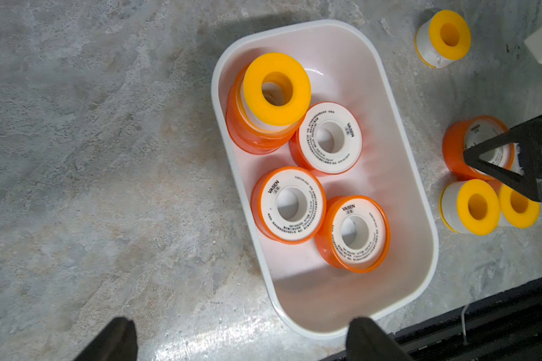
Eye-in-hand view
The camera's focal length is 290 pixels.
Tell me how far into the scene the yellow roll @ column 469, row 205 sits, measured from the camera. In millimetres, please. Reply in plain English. The distance between the lens and the yellow roll @ column 469, row 205 is 333 millimetres.
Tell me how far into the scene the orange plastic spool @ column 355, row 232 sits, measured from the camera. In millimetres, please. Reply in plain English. The distance between the lens and the orange plastic spool @ column 355, row 232 is 313 millimetres.
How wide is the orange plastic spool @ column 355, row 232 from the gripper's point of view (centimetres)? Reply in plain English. For the orange plastic spool @ column 355, row 232, the width is 7.1 centimetres.
